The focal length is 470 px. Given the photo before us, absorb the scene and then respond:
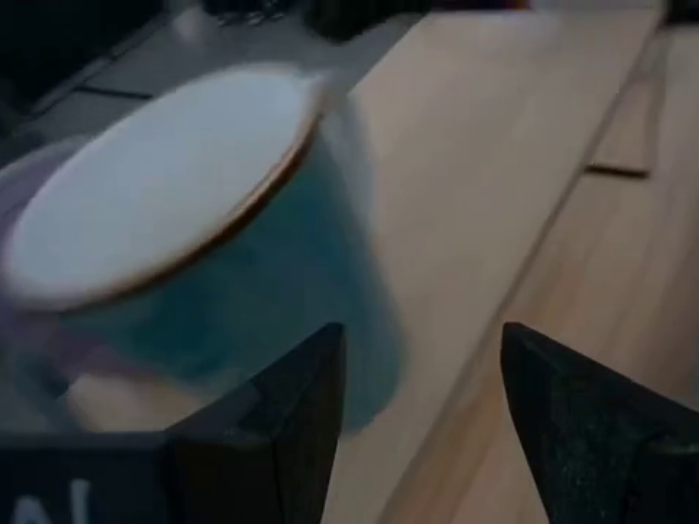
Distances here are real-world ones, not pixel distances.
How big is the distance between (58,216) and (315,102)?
0.250ft

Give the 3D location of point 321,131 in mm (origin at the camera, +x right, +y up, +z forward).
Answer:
(-7, 34, 124)

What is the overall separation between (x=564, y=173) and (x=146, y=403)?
24.0cm

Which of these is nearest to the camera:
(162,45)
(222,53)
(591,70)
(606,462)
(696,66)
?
(606,462)

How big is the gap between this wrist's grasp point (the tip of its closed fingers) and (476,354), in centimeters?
9.1

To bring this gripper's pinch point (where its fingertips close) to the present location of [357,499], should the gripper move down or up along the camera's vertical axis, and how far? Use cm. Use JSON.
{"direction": "down", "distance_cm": 6.7}

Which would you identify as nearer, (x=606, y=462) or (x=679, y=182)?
(x=606, y=462)

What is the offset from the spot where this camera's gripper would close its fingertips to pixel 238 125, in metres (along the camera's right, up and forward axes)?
(-0.050, 0.057, 0.024)

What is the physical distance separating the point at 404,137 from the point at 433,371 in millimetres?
171

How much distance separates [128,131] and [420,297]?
0.13 m

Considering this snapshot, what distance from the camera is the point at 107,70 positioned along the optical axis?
3810mm

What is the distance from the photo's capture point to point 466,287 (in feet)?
0.70

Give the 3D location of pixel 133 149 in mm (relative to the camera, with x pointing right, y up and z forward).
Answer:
(-63, 33, 145)

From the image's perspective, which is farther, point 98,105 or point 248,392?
point 98,105

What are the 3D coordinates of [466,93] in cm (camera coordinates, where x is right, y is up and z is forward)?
(7.9, 11.3, 31.2)

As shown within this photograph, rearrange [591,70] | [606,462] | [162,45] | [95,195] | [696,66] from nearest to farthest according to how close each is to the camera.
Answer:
[606,462] < [95,195] < [591,70] < [696,66] < [162,45]

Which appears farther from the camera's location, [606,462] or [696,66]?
[696,66]

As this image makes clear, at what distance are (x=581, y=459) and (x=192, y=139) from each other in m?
0.12

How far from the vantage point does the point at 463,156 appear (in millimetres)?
272

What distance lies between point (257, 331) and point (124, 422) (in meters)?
0.15

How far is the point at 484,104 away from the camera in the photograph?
0.30 meters

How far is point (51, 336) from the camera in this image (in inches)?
7.93

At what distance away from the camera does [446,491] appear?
0.30 metres

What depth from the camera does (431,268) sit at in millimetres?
228

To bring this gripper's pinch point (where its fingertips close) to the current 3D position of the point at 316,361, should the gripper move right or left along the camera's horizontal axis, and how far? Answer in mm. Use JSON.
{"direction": "left", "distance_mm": 25}

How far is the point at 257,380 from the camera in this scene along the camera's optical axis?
0.253ft

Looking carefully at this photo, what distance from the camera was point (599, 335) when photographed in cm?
32.0
